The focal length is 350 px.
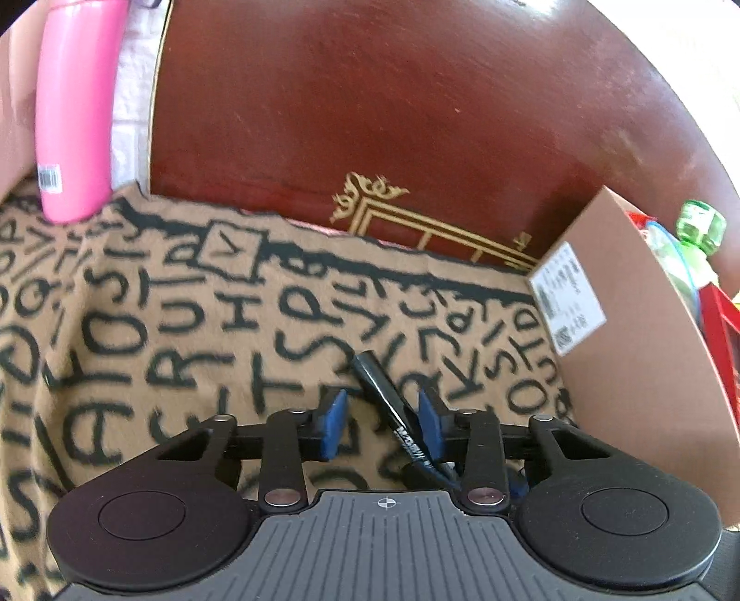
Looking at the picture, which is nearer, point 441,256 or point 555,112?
point 555,112

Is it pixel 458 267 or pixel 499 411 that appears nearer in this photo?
pixel 499 411

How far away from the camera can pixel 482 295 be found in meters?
0.27

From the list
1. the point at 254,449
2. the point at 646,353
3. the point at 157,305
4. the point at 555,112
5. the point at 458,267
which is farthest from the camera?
the point at 458,267

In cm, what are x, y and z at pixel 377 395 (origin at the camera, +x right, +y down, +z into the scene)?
(-0.3, 3.9, 16.4)

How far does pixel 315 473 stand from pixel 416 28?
0.830 feet

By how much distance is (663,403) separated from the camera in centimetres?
15.9

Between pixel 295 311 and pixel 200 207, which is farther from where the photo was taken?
pixel 200 207

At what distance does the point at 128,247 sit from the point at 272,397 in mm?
129

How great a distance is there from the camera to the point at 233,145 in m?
0.21

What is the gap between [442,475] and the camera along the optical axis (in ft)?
0.45

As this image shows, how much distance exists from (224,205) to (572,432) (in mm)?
255

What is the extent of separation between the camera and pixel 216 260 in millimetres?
189

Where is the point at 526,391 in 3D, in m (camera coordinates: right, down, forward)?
(0.099, 0.054, 0.221)

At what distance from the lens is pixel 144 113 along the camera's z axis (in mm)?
175

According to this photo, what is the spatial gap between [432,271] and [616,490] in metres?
0.22

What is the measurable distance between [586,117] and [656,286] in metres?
0.14

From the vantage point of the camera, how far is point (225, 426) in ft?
0.29

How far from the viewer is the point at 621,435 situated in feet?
0.61

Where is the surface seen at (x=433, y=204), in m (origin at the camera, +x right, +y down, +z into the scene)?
(0.040, -0.088, 0.265)

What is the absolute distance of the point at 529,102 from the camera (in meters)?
0.20

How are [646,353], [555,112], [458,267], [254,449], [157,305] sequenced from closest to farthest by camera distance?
[254,449]
[157,305]
[646,353]
[555,112]
[458,267]

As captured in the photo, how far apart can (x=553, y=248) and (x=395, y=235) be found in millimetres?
140
